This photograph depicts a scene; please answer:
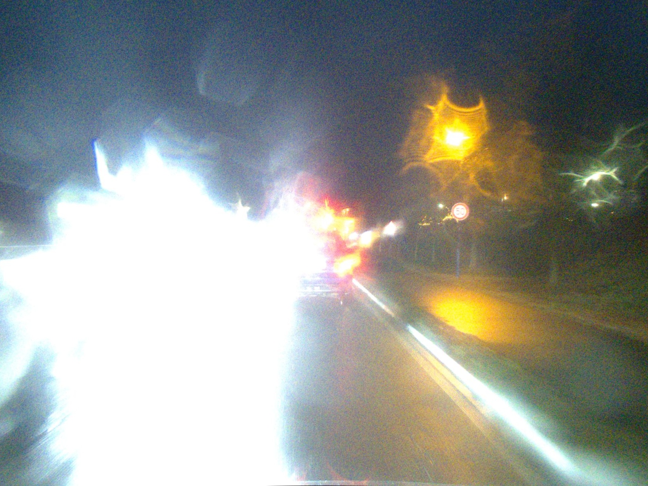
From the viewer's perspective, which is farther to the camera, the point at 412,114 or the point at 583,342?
the point at 412,114

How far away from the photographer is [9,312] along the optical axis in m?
4.78

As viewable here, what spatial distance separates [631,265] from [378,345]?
14.8 metres

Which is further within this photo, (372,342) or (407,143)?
(407,143)

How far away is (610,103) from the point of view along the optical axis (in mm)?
22020

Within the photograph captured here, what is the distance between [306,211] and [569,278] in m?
13.3

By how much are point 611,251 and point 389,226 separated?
3988cm

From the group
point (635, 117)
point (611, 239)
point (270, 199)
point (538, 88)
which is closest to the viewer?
point (270, 199)

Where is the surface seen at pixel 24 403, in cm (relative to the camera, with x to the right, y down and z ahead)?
(-216, 110, 469)

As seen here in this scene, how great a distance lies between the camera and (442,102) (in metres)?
23.5

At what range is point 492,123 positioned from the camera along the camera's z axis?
76.0 ft

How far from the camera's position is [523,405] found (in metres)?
5.76

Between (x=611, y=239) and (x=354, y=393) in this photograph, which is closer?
(x=354, y=393)

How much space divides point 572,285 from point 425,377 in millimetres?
15568

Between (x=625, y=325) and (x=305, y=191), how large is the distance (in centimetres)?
654

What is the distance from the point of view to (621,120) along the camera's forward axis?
18983 mm

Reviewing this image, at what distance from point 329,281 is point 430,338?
450cm

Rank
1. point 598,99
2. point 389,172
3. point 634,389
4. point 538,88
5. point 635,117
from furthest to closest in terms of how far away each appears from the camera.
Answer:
point 389,172 → point 538,88 → point 598,99 → point 635,117 → point 634,389

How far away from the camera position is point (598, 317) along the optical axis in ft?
40.5

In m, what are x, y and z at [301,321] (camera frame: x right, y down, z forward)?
(-0.42, 1.37, 12.01)

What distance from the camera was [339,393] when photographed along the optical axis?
22.6ft

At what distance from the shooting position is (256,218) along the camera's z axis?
44.8ft

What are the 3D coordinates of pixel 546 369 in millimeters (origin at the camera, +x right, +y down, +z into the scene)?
(2465, 1329, 7262)
